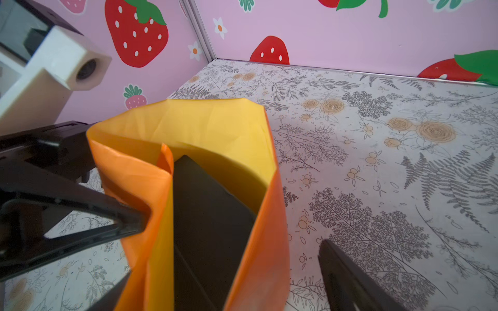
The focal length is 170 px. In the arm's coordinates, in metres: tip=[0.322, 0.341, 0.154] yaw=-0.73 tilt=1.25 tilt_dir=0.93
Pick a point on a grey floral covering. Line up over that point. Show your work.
Grey floral covering: at (386, 146)
Where the gripper would land: (281, 293)
Error right in the picture ≈ 0.181 m
Error up in the picture ≈ 0.159 m
Picture right, in the arm's axes = (cos(yaw), sin(yaw)) = (cos(-0.73), sin(-0.73)) = (0.745, -0.667)
Picture up, in the arm's axes = (-sin(yaw), cos(yaw)) = (0.667, 0.745)
Move = error right × picture right + error up × picture up = 0.181 × (0.745, -0.667) + 0.159 × (0.667, 0.745) = (0.241, -0.002) m
Goal = tip + move = (0.322, 0.341) + (0.241, -0.002) = (0.563, 0.339) m
Length of the move = √(0.241² + (-0.002)²) = 0.241 m
Lined up already (within 0.02 m)? 0.241 ≥ 0.02, so no
